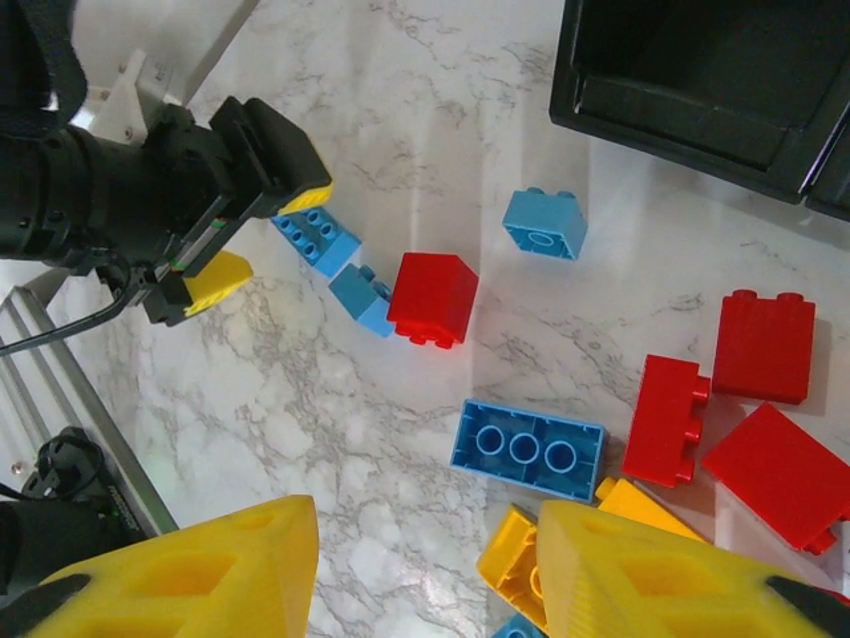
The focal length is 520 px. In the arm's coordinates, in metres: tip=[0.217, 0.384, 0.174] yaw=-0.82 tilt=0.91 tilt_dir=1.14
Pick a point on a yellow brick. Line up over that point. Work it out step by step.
Yellow brick: at (620, 499)
Going straight down, the gripper lands at: (593, 532)
Gap right in the picture ≈ 0.017 m
Gap up in the picture ≈ 0.011 m
Picture right, in the arm's axes = (cos(yaw), sin(yaw)) = (cos(-0.82), sin(-0.82)) = (0.682, -0.731)
Picture up, in the arm's axes = (-sin(yaw), cos(yaw)) = (0.731, 0.682)
Move = gap right × picture right + gap up × picture up = 0.017 × (0.682, -0.731) + 0.011 × (0.731, 0.682) = (0.020, -0.005) m
Target = tip + move = (0.217, 0.384) + (0.020, -0.005) = (0.237, 0.379) m
Length of the move = √(0.020² + (-0.005)²) = 0.021 m
Lined up before moving (within 0.02 m)? 0.021 ≥ 0.02, so no
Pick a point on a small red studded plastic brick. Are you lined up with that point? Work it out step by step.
Small red studded plastic brick: at (666, 432)
Going straight down, the gripper lands at: (593, 532)
Gap right in the picture ≈ 0.036 m
Gap up in the picture ≈ 0.035 m
Picture right, in the arm's axes = (cos(yaw), sin(yaw)) = (cos(-0.82), sin(-0.82)) = (0.682, -0.731)
Picture up, in the arm's axes = (-sin(yaw), cos(yaw)) = (0.731, 0.682)
Move = gap right × picture right + gap up × picture up = 0.036 × (0.682, -0.731) + 0.035 × (0.731, 0.682) = (0.050, -0.002) m
Target = tip + move = (0.217, 0.384) + (0.050, -0.002) = (0.267, 0.382) m
Length of the move = √(0.050² + (-0.002)²) = 0.050 m
Lined up (within 0.02 m)? 0.050 ≥ 0.02, so no
